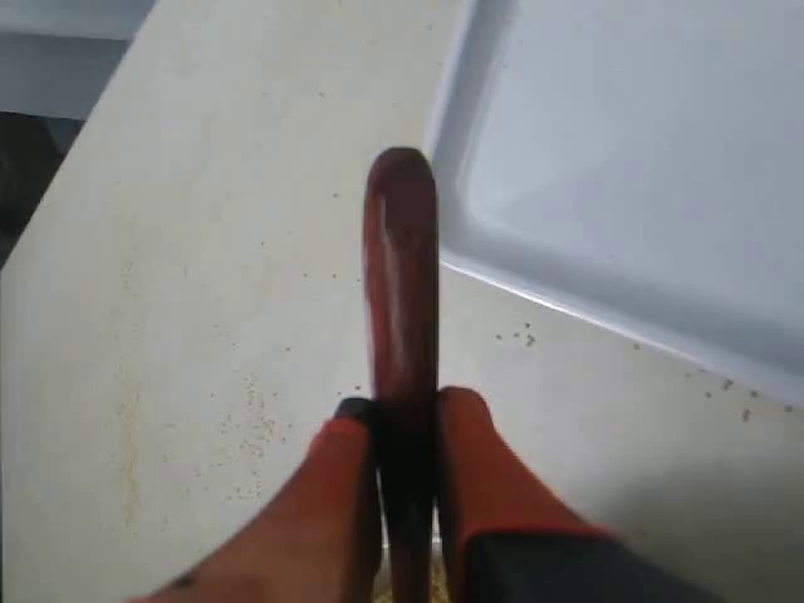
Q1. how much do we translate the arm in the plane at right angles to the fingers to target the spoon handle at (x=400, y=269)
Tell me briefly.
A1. Just 0.002 metres to the left and 0.042 metres up.

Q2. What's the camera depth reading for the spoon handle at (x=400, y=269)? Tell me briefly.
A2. Somewhere near 0.092 metres.

